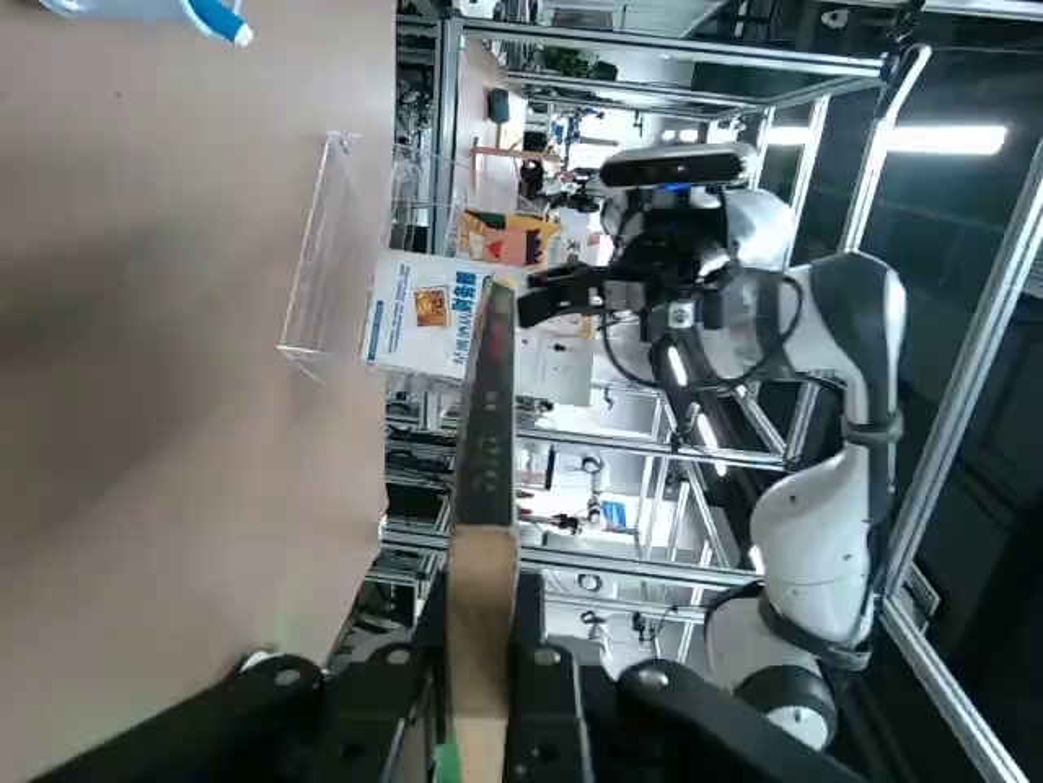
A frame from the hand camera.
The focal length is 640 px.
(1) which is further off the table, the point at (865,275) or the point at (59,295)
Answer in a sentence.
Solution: The one that's higher is the point at (865,275).
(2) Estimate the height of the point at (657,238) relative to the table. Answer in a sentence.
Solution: Measured up from the table, the point at (657,238) is at 41.0 centimeters.
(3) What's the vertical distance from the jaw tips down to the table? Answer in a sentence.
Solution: The fingertips are 33.3 centimeters off the table.
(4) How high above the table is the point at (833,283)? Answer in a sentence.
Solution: Measured up from the table, the point at (833,283) is at 56.4 centimeters.
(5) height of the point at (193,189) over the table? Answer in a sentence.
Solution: The point at (193,189) is 0.0 centimeters above the table.
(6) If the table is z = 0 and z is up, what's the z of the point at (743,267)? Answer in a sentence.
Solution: Measured up from the table, the point at (743,267) is at 48.3 centimeters.
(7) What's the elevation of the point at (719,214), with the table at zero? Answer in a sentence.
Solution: Measured up from the table, the point at (719,214) is at 45.4 centimeters.
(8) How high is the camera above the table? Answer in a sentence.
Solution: The lens's height over the table is 34.0 centimeters.
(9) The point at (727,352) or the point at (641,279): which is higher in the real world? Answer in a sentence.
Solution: The one that's higher is the point at (727,352).
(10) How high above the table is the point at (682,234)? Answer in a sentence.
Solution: Relative to the table, the height of the point at (682,234) is 42.8 centimeters.
